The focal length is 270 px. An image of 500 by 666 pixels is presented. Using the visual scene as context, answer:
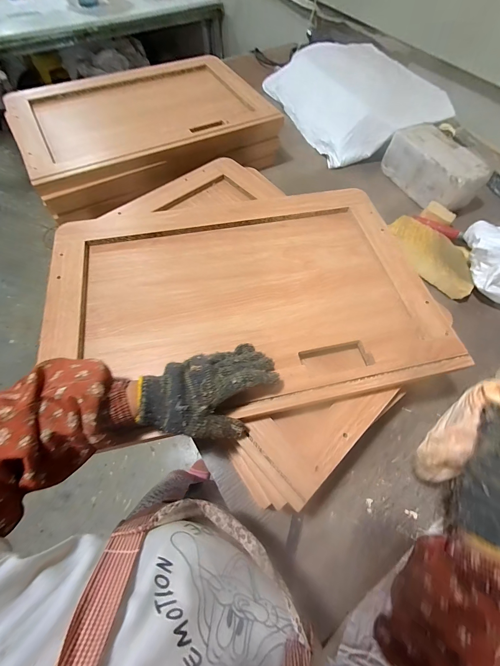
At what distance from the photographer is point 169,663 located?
0.540 feet

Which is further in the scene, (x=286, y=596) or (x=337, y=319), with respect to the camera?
(x=337, y=319)

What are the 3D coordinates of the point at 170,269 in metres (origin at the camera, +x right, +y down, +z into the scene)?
(-0.129, -0.104, 0.434)

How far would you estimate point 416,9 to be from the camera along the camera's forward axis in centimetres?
94.1

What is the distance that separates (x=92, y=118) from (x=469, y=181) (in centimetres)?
85.3

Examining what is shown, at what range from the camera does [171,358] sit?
0.371m

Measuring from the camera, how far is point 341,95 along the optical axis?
30.51 inches

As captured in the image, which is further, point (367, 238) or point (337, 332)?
point (367, 238)

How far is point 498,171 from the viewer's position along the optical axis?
0.692 metres

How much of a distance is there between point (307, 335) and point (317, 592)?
0.342m

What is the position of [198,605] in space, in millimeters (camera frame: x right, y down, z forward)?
(-39, 206, 202)

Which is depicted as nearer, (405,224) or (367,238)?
(367,238)

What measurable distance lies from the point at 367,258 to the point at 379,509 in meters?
0.394

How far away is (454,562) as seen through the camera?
10.27 inches

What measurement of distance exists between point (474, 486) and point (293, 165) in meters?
0.804

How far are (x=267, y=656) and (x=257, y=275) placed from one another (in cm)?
41.5

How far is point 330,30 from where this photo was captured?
3.196 feet

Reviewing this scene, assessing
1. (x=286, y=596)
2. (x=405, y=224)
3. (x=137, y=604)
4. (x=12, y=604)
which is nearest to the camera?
(x=12, y=604)

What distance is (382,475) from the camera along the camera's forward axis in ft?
1.362

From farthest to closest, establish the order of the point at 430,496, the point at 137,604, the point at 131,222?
1. the point at 131,222
2. the point at 430,496
3. the point at 137,604

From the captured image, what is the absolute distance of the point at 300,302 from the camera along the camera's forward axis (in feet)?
1.401

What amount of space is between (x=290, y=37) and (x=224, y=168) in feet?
3.681

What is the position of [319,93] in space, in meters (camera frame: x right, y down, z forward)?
(0.212, -0.727, 0.812)
